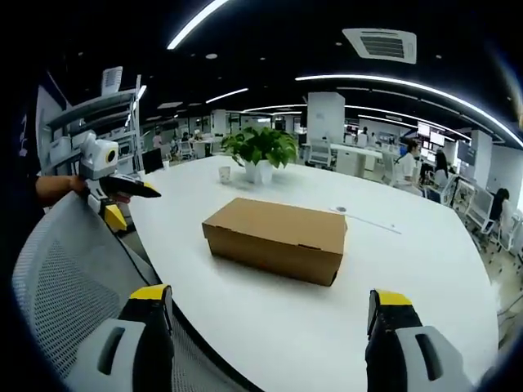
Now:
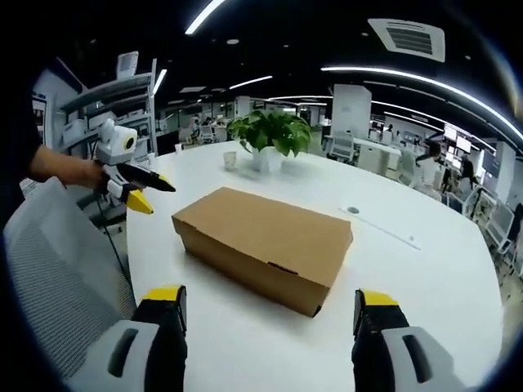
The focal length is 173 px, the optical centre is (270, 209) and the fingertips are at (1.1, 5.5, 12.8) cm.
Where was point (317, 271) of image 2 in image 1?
[332, 247]
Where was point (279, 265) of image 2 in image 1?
[306, 245]
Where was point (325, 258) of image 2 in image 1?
[334, 239]
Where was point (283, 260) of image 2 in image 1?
[305, 242]
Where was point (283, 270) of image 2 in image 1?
[309, 248]
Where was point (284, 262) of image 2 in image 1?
[307, 243]
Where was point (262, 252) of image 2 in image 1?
[288, 240]
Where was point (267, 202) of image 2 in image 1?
[278, 206]
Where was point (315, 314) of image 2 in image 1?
[332, 281]
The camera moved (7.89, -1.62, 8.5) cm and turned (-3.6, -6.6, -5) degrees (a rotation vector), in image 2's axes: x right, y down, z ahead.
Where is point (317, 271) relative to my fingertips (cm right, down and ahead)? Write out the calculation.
Same point in image 1: (332, 247)
Lens distortion: small
Corrected for the turn = (332, 247) rotated by (3.6, 6.6, 5) degrees = (351, 244)
Shift in x = 351 - 317 = 34 px
Pixels from centre = 351 - 270 = 81 px
Depth = (focal length * move right - pixels from centre * move ahead) / shift = (173 * 7.89 - 81 * 8.5) / 34 = (1364.97 - 688.5) / 34 = 676.47 / 34 = 19.9 cm
Right of the camera ~ 5.8 cm
Down from the camera ~ 7.6 cm
From the fingertips = (right, down, depth) - fingertips = (5.8, 7.6, 19.9) - (1.1, 5.5, 12.8) = (4.7, 2.1, 7.1) cm
Between the fingers? no
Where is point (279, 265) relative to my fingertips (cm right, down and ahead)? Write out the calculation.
Same point in image 1: (306, 245)
Lens distortion: small
Corrected for the turn = (306, 245) rotated by (3.6, 6.6, 5) degrees = (324, 239)
Shift in x = 324 - 279 = 45 px
Pixels from centre = 324 - 270 = 54 px
Depth = (focal length * move right - pixels from centre * move ahead) / shift = (173 * 7.89 - 54 * 8.5) / 45 = (1364.97 - 459) / 45 = 905.97 / 45 = 20.1 cm
Right of the camera ~ 1.1 cm
Down from the camera ~ 6.8 cm
From the fingertips = (right, down, depth) - fingertips = (1.1, 6.8, 20.1) - (1.1, 5.5, 12.8) = (0.0, 1.3, 7.3) cm
Between the fingers? no
